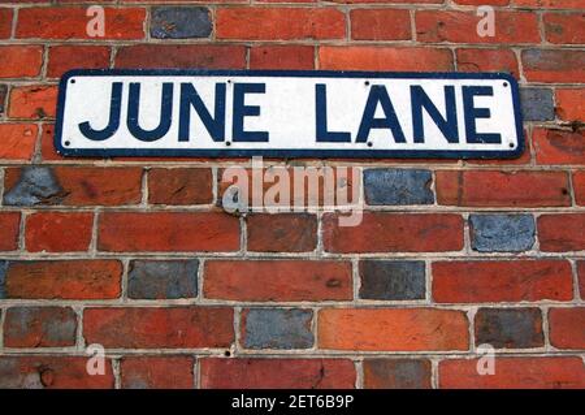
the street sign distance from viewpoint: 1.6 m
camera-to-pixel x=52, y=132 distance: 1.6 m
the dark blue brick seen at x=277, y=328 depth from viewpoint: 1.5 m
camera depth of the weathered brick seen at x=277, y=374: 1.5 m
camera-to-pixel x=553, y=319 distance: 1.6 m
